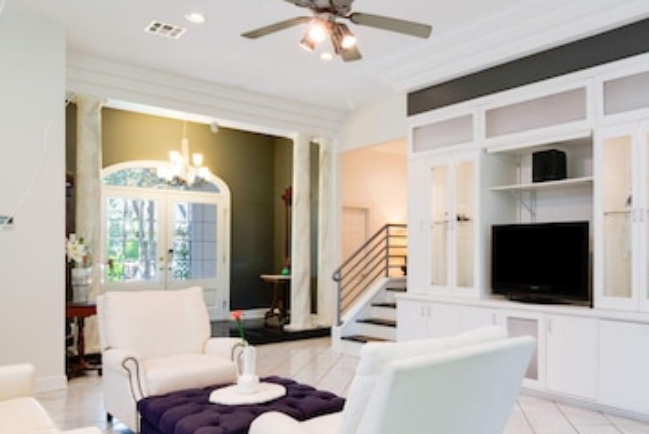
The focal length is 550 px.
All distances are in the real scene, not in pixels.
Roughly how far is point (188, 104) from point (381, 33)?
9.40 feet

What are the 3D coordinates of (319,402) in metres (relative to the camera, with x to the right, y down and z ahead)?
(-0.02, 1.10, 3.21)

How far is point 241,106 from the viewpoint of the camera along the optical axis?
7627 millimetres

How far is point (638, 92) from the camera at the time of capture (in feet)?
13.1

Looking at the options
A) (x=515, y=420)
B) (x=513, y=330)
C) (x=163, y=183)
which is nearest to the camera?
(x=515, y=420)

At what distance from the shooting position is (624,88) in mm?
4099

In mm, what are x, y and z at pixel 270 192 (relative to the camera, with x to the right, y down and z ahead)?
(-957, -443, 11071)

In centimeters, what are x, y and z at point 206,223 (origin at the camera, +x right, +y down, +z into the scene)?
(-204, 15, 1052)

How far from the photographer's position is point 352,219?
9469 mm

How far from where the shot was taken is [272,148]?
11140 mm

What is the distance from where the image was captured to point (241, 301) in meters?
10.7

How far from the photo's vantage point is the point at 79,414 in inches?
185

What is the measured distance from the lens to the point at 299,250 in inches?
331

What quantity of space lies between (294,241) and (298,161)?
3.92 feet

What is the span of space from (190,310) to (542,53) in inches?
149

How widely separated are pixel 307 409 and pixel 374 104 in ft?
18.0

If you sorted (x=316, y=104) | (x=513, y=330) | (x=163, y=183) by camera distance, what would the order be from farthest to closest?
(x=163, y=183), (x=316, y=104), (x=513, y=330)

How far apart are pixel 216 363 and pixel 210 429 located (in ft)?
4.28

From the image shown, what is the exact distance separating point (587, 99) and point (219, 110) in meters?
4.64

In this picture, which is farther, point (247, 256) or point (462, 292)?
point (247, 256)

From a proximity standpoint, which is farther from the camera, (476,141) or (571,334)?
(476,141)

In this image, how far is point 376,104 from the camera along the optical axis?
7.79m
